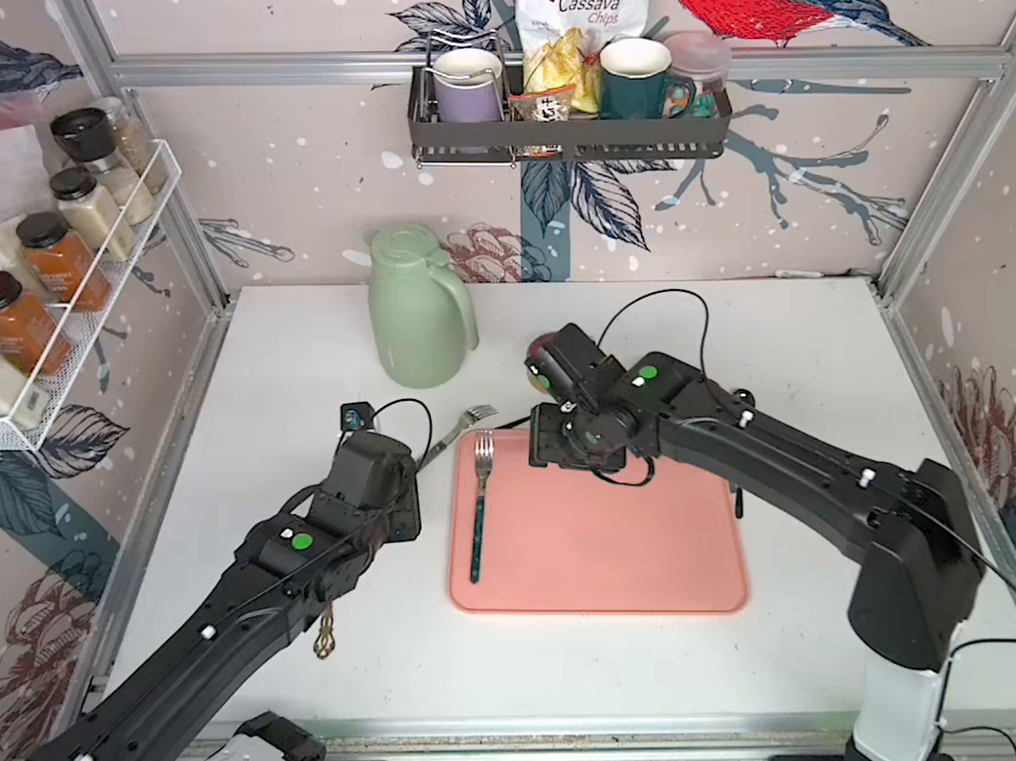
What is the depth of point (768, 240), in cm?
124.6
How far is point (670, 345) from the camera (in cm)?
117.1
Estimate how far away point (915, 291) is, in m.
1.237
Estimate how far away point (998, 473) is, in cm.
101.2
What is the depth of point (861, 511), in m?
0.488
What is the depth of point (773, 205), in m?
1.200
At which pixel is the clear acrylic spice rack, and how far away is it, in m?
(12, 412), 0.632 m
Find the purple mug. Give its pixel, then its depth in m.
(467, 81), 0.810 m
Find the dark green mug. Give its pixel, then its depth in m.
(637, 84), 0.841 m
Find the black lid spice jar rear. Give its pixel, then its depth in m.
(86, 134), 0.798 m
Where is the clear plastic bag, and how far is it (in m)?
(5, 155), 0.715 m
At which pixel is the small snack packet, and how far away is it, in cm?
(555, 104), 85.9 cm
